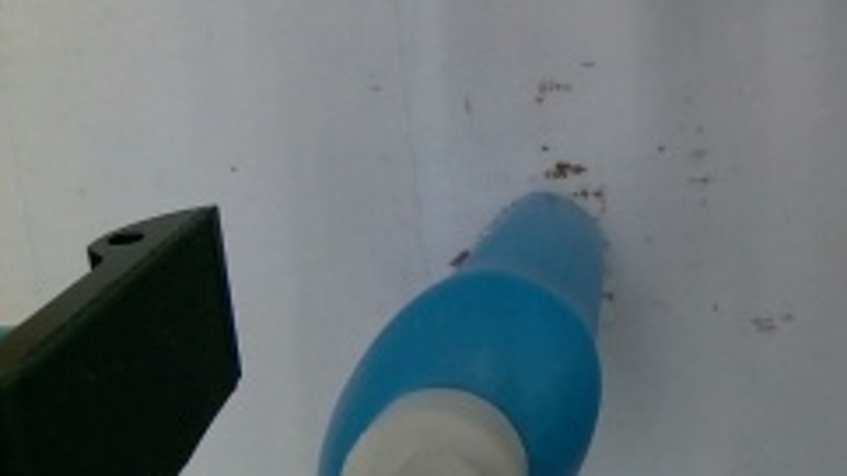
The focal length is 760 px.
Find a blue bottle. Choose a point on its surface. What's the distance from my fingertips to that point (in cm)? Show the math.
Where the fingertips would meet: at (590, 267), depth ≈ 11.4 cm
Blue bottle: at (467, 411), depth ≈ 13.5 cm
Forward = object depth - fingertip depth = 13.5 - 11.4 = 2.1 cm
Right of the fingertips ≈ -2.0 cm
Down from the fingertips ≈ 2.7 cm
Straight-line distance = √(forward² + right² + down²) = √(2.1² + (-2.0)² + 2.7²) = 4.0 cm
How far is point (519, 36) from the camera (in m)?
0.307
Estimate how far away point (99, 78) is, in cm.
32.4
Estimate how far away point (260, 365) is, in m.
0.333
